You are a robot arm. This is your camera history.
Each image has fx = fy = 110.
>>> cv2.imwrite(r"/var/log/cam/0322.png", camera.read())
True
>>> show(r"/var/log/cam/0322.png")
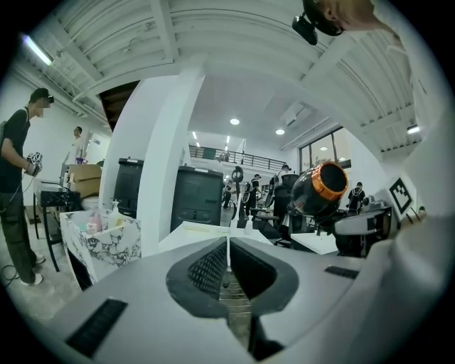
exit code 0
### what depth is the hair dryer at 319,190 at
14.3 cm.

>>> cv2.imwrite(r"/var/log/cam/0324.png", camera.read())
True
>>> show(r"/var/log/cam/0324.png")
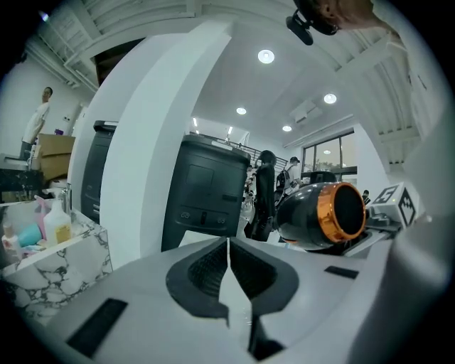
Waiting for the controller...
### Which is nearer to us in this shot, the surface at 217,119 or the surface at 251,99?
The surface at 251,99.

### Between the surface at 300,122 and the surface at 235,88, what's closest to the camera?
The surface at 235,88.

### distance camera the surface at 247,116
534.1 cm.

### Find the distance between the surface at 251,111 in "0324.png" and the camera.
504.2 cm.

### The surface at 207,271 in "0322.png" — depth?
7.3 cm.

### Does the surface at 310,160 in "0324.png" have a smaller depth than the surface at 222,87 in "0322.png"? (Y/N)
N.

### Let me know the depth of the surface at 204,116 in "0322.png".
552.9 cm.

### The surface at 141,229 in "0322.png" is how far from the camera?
68.2 cm.

